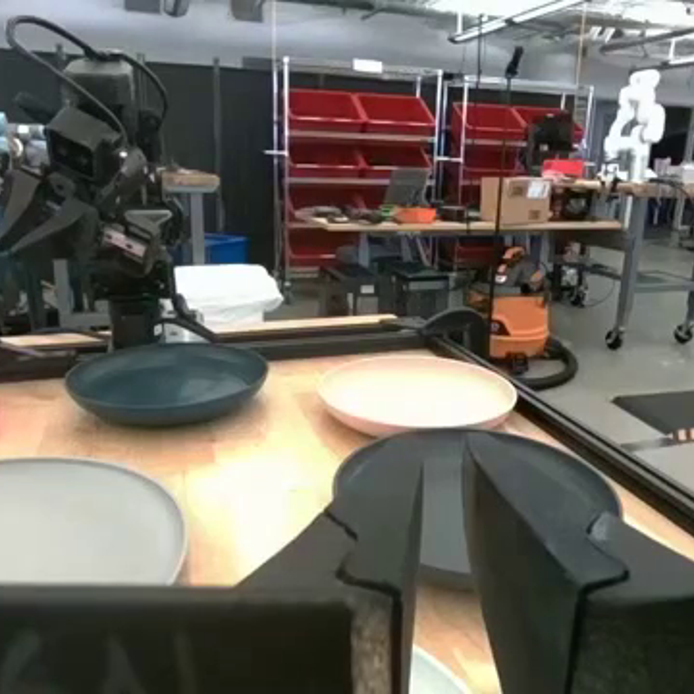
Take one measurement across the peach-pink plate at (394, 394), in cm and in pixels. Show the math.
Physical size ≈ 18.9 cm
Edge pixels: (323, 400), (511, 386)
Size in the image = √((511 - 323)² + (400 - 386)²) = 189 px
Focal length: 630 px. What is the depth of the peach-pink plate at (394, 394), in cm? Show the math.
Depth = focal length · physical size / size in the image = 630 · 18.9 / 189 = 63.0 cm
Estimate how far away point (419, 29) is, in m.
4.876
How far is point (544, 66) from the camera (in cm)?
520.3
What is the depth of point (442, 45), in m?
4.954
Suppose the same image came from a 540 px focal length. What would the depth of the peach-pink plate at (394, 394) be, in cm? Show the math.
Depth = focal length · physical size / size in the image = 540 · 18.9 / 189 = 54.0 cm
